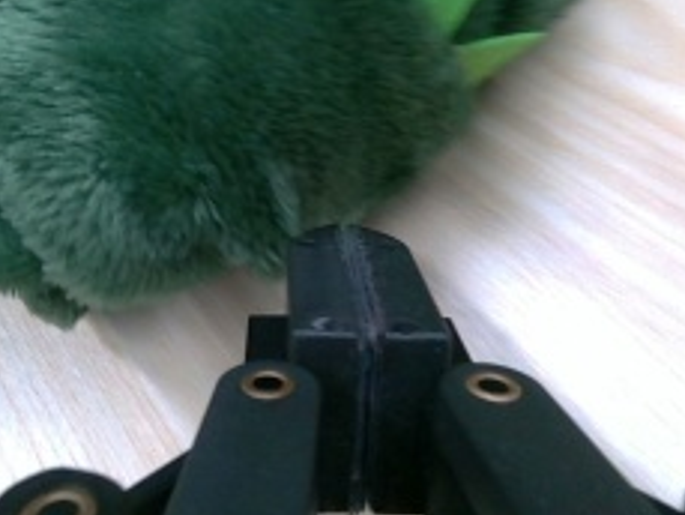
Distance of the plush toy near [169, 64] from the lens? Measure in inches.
4.0 in, roughly.
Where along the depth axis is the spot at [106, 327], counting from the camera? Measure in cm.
Estimated at 13.3 cm.
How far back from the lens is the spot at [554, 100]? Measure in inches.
It's 5.8 in away.
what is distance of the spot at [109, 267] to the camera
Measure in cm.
That's 10.7 cm.
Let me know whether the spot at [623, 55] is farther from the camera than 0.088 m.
Yes.
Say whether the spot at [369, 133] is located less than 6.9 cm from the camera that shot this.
No.
